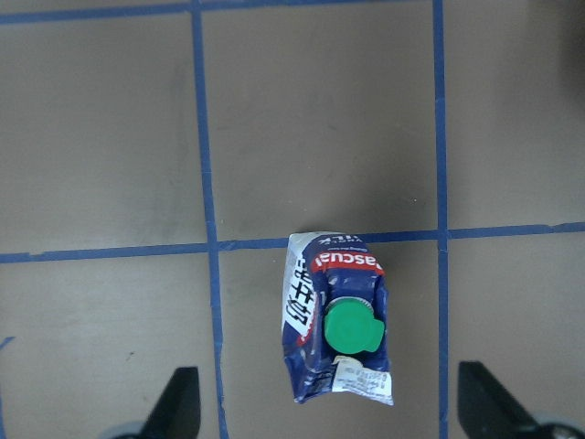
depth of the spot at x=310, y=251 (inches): 12
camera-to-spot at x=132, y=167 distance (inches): 17
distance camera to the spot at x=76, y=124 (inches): 17
